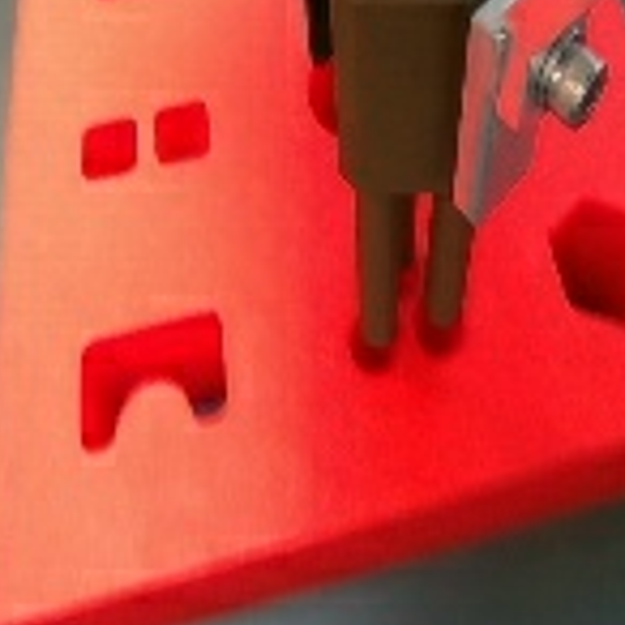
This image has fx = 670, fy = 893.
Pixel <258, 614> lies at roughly 22.6 centimetres from the camera.
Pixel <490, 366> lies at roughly 19.6 centimetres from the camera.
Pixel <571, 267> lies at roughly 23.5 centimetres from the camera.
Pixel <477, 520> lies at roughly 20.8 centimetres from the camera.
